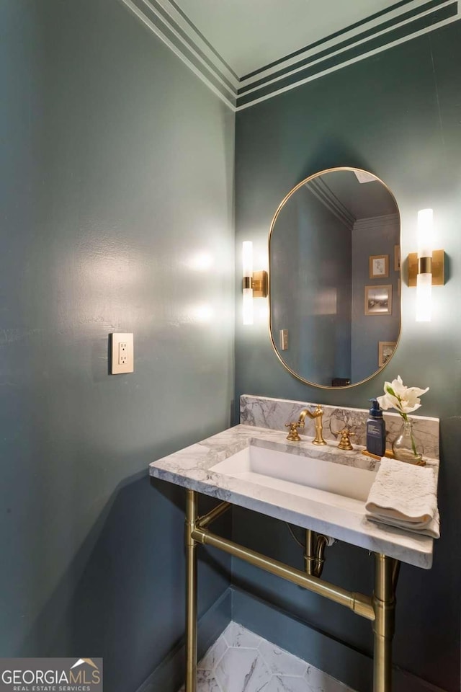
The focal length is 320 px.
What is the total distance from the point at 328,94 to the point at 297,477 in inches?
59.8

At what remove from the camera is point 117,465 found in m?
0.99

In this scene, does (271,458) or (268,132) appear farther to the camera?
(268,132)

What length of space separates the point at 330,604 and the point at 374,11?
2255mm

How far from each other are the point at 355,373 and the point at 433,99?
3.22ft

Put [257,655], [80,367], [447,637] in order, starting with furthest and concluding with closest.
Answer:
[257,655]
[447,637]
[80,367]

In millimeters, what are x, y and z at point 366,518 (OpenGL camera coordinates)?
(301, -383, -704)

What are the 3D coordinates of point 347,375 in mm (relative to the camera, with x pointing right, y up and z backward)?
(463, -115, -1254)

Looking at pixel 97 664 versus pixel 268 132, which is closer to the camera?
pixel 97 664

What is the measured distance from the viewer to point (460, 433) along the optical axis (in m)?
1.06

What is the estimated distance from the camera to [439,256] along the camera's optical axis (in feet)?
3.50

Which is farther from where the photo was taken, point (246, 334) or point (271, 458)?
point (246, 334)

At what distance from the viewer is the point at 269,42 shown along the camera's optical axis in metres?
1.28

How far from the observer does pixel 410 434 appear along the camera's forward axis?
102cm

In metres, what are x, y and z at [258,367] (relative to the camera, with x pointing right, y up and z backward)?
(0.13, -0.10, -1.49)

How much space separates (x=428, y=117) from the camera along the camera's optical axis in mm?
1090

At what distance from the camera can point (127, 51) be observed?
3.30 feet

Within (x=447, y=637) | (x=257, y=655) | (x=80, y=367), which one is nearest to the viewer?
(x=80, y=367)

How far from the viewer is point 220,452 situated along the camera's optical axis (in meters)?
1.13

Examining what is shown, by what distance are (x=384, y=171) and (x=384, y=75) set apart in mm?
353

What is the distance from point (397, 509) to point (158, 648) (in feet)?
3.45

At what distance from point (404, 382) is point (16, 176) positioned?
132 cm

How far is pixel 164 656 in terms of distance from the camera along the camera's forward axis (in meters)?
1.14
